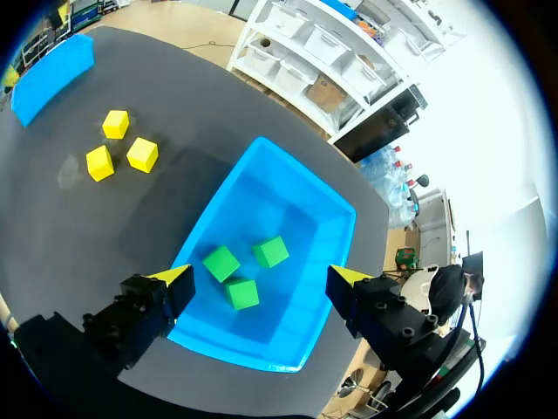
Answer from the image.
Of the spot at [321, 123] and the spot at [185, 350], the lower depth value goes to the spot at [185, 350].
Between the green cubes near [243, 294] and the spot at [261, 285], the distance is 49 millimeters.
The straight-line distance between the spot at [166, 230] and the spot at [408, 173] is 1930 millimeters.
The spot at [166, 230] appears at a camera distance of 196 millimeters.
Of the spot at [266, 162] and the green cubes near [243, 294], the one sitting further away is the spot at [266, 162].
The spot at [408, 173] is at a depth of 1389 millimeters.
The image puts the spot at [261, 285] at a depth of 222 millimeters.
